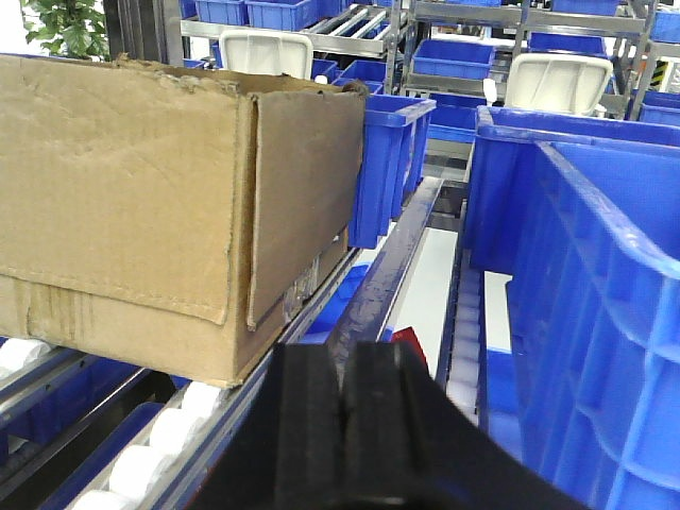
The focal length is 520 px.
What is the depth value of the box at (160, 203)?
Depth: 32.2 centimetres.
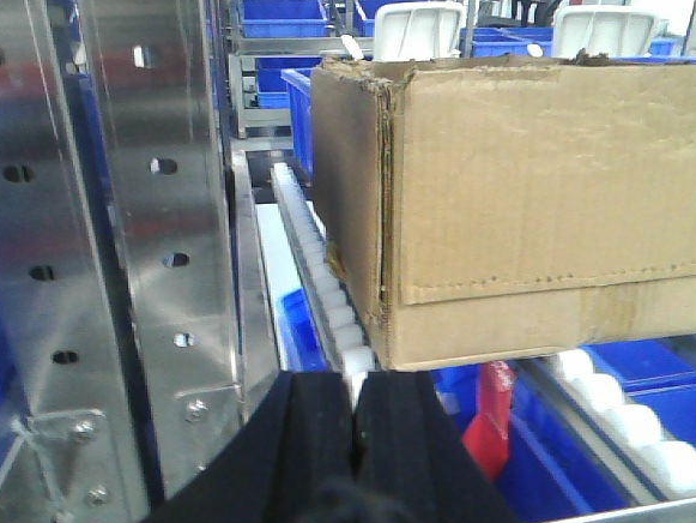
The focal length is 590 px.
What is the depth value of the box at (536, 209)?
Depth: 34.9 centimetres.
